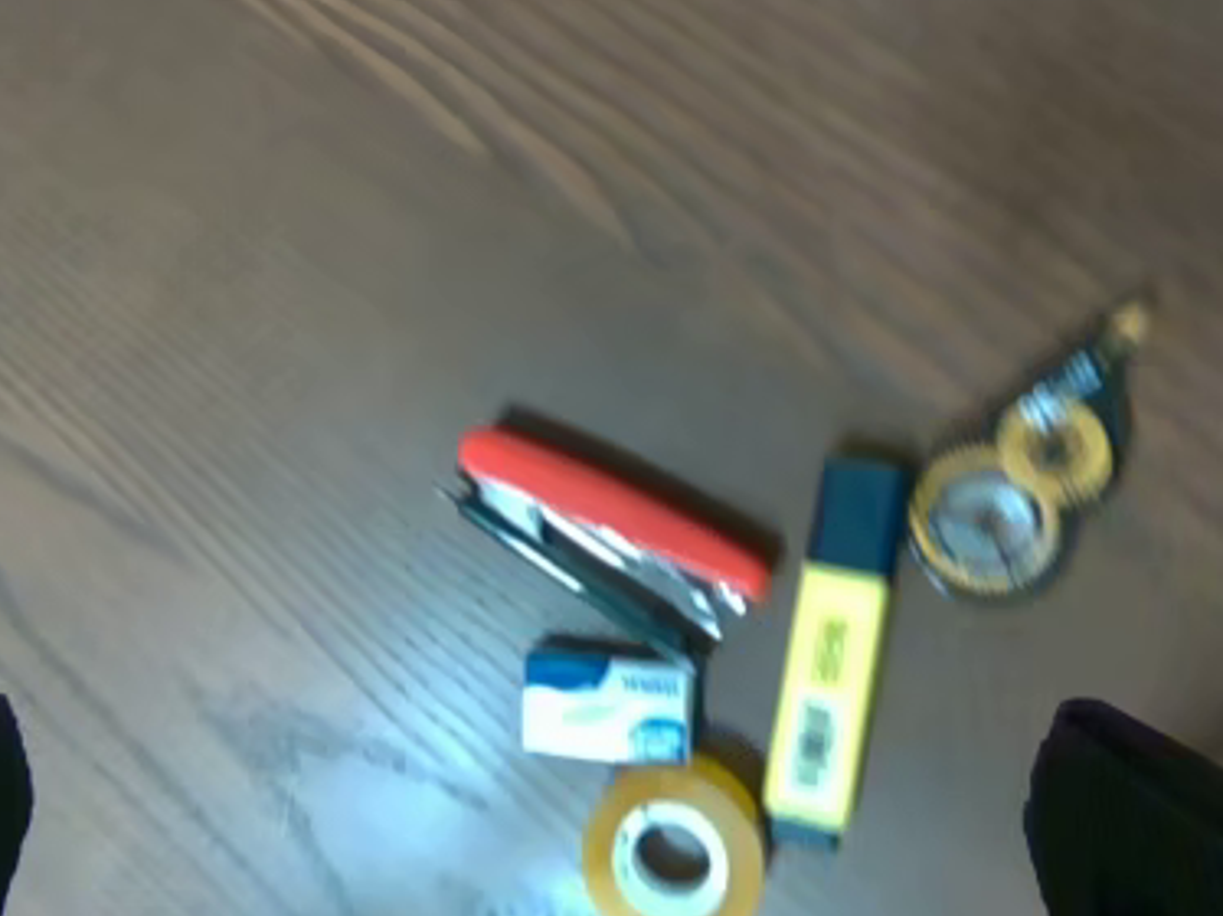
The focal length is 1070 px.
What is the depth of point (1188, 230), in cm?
30.2
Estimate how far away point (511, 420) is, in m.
0.356
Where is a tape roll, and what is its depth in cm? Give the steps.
Position in the image: (675, 901)
Edge pixels: (583, 857), (763, 857)
Apparent size = 763 - 583 = 180 px
Actual size ≈ 5.4 cm
Depth = focal length · actual size / apparent size = 1070 · 5.4 / 180 = 32.1 cm
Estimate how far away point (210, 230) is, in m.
0.392
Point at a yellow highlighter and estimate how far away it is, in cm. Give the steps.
Position in the image: (861, 498)
Edge pixels: (800, 843), (869, 460)
Apparent size = √((869 - 800)² + (843 - 460)²) = 389 px
Actual size ≈ 11.5 cm
Depth = focal length · actual size / apparent size = 1070 · 11.5 / 389 = 31.6 cm
